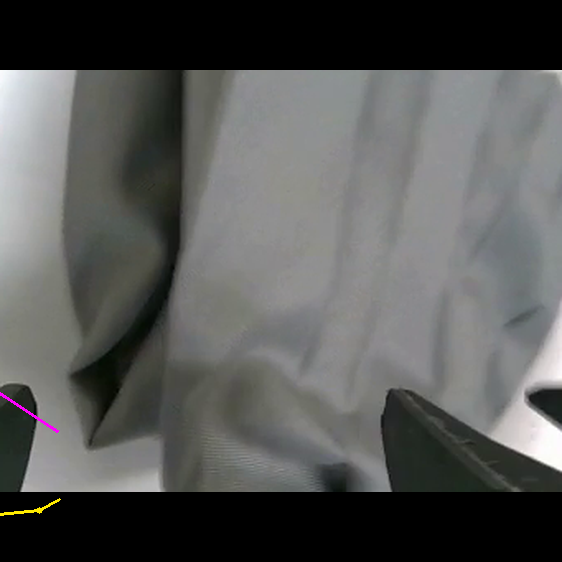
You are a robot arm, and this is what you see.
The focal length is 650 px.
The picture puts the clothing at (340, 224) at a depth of 8.3 in.
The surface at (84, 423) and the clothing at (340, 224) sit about 4.6 in from each other.
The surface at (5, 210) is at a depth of 7.4 in.
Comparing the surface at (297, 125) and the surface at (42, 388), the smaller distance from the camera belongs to the surface at (297, 125).
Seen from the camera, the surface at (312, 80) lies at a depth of 7.6 in.
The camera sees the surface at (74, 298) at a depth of 8.5 in.
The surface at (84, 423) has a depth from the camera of 9.0 in.
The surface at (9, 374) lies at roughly 8.3 in from the camera.
